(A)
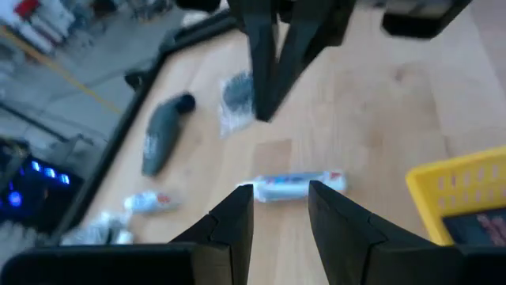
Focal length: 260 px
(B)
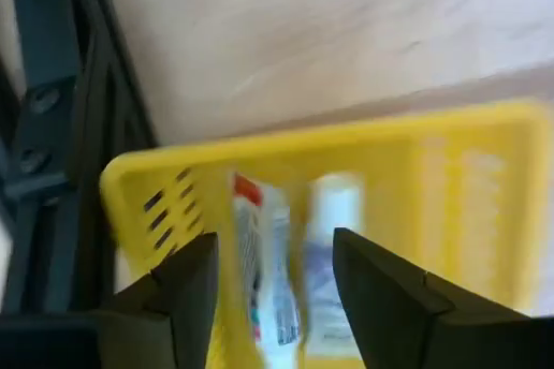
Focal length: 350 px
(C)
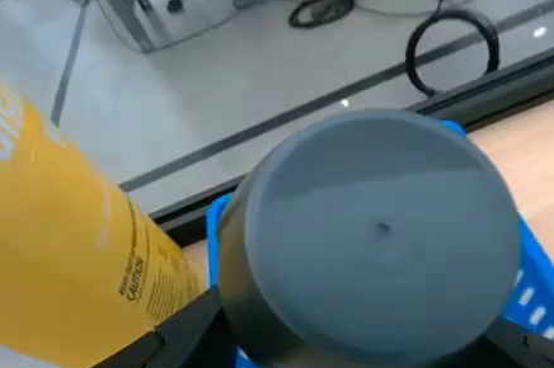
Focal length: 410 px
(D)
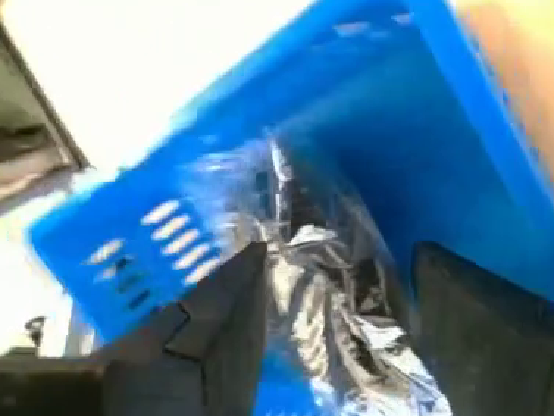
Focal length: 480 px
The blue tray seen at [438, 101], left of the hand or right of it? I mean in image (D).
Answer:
The answer is right.
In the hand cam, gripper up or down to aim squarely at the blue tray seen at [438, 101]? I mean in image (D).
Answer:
Up in the wrist-cam view.
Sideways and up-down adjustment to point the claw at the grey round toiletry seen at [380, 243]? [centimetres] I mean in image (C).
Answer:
Just 0.4 cm right and 3.1 cm up.
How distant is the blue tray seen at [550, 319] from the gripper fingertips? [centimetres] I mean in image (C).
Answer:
roughly 7.9 cm
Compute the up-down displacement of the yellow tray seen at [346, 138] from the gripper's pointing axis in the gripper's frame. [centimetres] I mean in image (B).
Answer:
3.2 cm up in the tool frame.
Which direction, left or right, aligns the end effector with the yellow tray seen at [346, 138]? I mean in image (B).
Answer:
Looks like right.
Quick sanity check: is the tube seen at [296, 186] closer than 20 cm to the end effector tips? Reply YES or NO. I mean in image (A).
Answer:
YES
